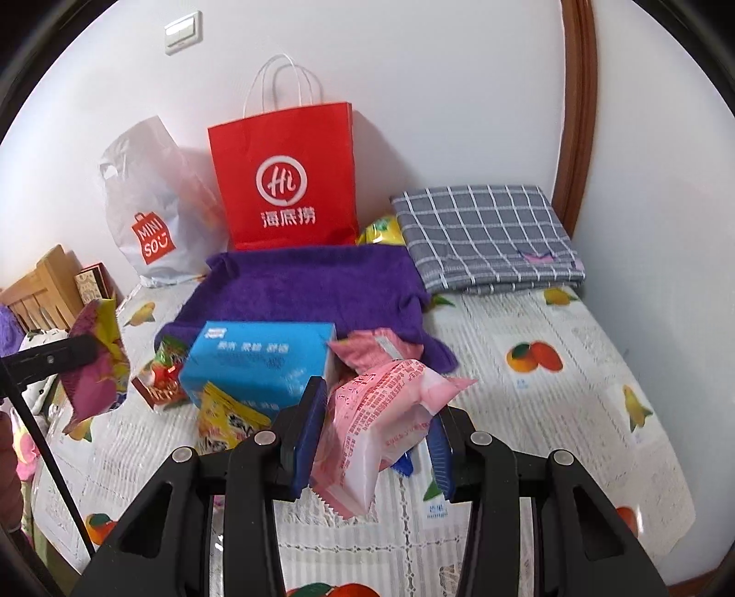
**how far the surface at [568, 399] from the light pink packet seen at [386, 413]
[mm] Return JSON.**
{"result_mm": 282}

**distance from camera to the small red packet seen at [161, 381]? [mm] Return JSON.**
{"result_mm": 230}

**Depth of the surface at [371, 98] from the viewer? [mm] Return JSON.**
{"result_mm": 402}

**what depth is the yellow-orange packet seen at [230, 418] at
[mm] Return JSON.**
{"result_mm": 213}

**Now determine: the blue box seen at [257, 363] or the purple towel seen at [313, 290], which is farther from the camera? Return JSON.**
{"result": "purple towel"}

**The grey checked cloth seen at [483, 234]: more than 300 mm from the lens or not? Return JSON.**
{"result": true}

